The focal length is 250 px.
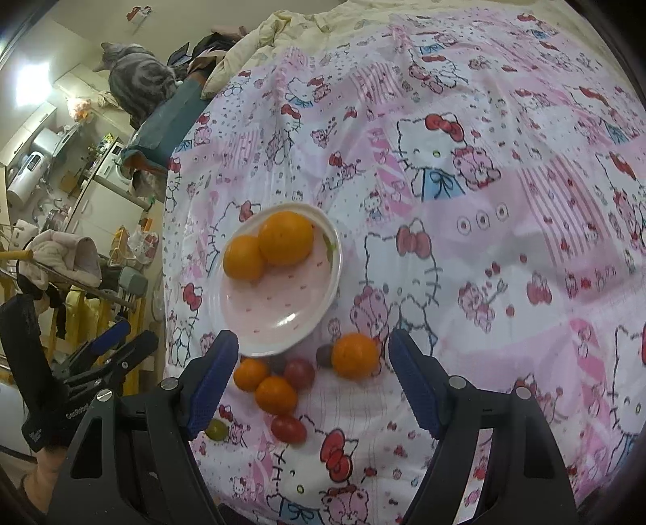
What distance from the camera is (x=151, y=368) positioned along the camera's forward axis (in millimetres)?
1225

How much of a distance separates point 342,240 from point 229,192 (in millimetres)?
259

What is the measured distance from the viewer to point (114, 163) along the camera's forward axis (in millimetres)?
1845

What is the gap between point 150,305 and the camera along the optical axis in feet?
4.873

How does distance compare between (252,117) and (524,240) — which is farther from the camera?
(252,117)

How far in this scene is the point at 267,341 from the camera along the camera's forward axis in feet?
0.879

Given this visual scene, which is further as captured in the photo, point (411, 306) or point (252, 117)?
point (252, 117)

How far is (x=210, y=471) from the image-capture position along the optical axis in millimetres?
224

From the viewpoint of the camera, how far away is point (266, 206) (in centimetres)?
36.5

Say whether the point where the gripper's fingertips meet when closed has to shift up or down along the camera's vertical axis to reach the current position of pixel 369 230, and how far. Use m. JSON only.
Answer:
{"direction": "up", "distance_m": 0.077}

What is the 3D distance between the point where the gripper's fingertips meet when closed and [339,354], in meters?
0.085

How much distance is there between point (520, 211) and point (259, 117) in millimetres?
516

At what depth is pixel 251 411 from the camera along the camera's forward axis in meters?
0.256

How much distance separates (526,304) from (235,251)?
31.4cm

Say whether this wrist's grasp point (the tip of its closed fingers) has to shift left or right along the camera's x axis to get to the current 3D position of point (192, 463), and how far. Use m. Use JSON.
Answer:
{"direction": "left", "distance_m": 0.032}

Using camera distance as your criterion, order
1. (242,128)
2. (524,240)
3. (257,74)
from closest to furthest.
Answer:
(524,240)
(242,128)
(257,74)

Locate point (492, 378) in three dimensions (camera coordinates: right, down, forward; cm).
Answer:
(14.1, 8.5, 14.4)

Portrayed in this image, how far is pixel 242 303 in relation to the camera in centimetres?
32.5

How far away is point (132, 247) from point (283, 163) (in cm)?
192.7

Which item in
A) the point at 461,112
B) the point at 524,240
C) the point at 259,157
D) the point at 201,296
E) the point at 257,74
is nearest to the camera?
the point at 524,240

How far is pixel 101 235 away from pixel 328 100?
2467 mm

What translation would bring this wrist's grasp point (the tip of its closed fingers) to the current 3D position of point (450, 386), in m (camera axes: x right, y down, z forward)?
(0.046, 0.004, -0.060)

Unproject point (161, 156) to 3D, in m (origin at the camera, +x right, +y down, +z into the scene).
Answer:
(-0.359, -0.267, 0.468)

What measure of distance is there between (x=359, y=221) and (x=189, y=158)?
441 millimetres

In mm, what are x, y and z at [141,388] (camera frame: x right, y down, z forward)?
(-1056, 735, 1134)

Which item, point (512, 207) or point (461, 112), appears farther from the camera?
point (461, 112)

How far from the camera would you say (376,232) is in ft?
0.814
